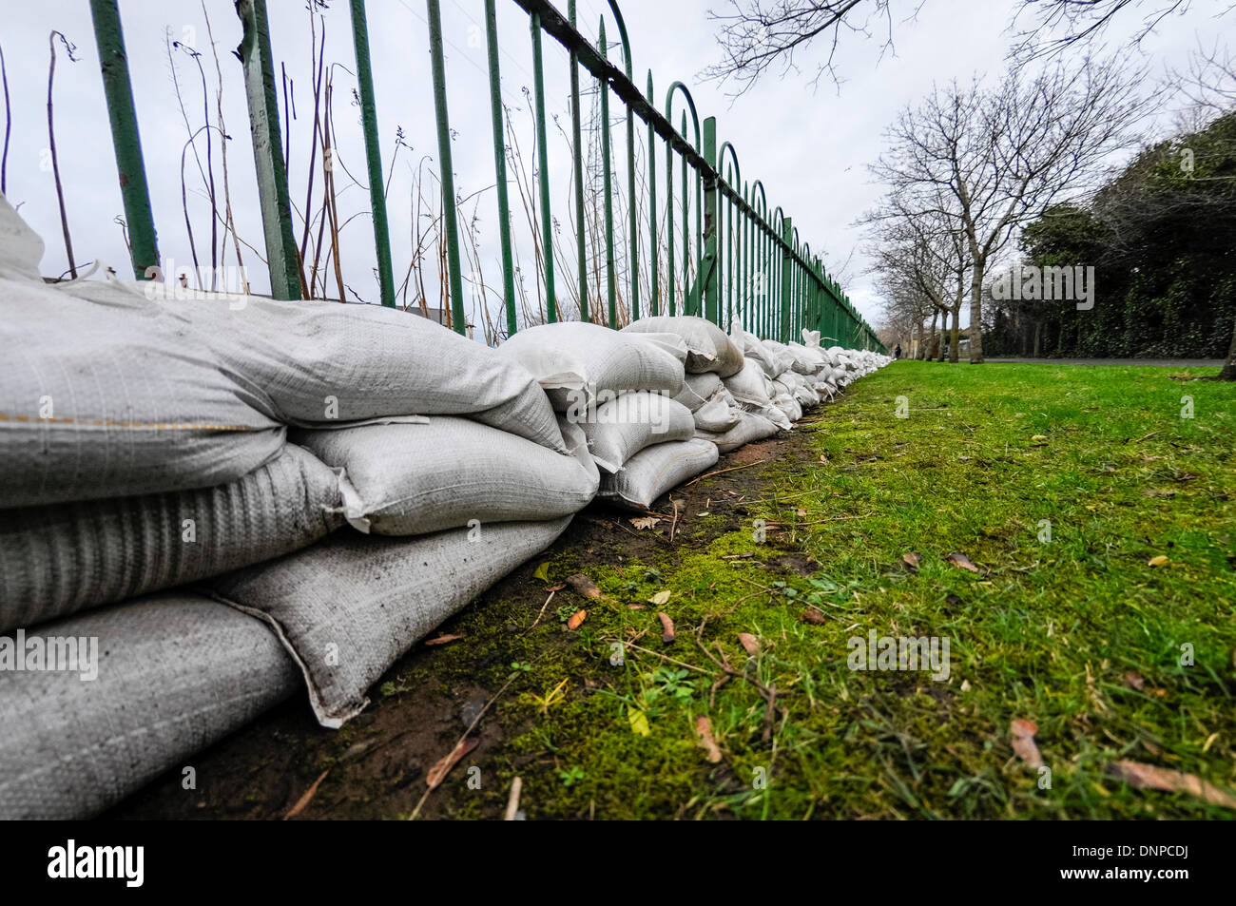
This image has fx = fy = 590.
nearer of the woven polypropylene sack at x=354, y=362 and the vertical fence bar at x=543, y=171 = The woven polypropylene sack.
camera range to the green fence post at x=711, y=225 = 2.076 meters.
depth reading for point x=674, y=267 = 1.820 meters.
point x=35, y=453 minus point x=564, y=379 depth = -0.478 meters.
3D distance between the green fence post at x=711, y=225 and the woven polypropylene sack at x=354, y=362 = 1.725 meters.
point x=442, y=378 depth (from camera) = 0.705 meters.
